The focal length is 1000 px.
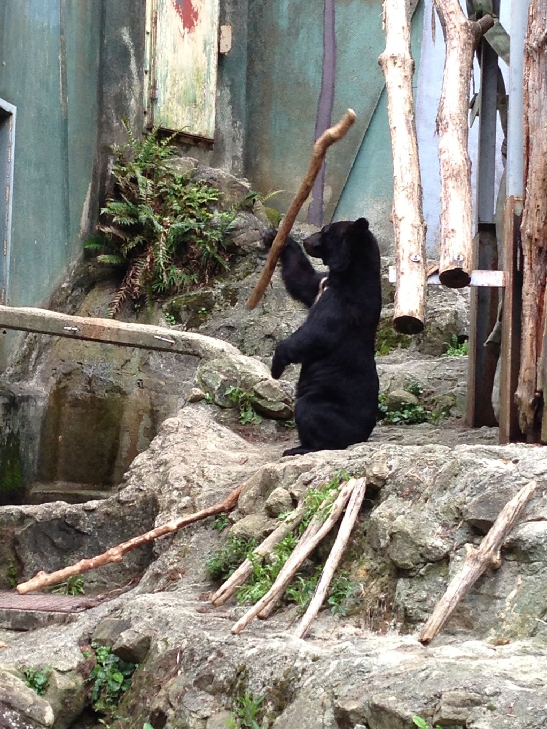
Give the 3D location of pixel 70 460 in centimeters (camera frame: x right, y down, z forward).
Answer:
(-184, 87, 903)

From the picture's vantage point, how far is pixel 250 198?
1188cm

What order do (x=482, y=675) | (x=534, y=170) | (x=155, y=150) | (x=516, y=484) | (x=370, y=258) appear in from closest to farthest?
(x=482, y=675) → (x=516, y=484) → (x=534, y=170) → (x=370, y=258) → (x=155, y=150)

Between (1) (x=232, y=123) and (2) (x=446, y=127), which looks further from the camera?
(1) (x=232, y=123)

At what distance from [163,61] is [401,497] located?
857 cm

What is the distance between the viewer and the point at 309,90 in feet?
42.1

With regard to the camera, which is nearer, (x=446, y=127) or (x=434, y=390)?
(x=446, y=127)

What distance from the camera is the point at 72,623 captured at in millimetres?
5582

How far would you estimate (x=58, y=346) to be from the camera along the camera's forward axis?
33.9 feet

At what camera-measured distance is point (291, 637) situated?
420cm

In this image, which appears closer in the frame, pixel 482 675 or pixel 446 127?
pixel 482 675

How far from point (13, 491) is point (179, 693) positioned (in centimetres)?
473

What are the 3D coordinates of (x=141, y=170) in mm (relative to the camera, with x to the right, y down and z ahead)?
(-1507, -2226, 11391)

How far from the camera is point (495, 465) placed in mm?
4477

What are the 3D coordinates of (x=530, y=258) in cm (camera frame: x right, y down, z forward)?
(154, -64, 597)

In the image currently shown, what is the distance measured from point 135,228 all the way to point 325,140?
5.64 meters

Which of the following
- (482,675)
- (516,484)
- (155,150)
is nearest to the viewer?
(482,675)

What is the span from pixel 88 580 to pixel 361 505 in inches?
98.4

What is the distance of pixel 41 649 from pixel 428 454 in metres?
2.26

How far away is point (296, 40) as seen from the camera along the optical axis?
12.9 metres

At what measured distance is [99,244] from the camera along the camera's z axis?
1125 centimetres

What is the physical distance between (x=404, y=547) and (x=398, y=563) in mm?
75

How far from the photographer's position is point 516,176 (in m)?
6.35
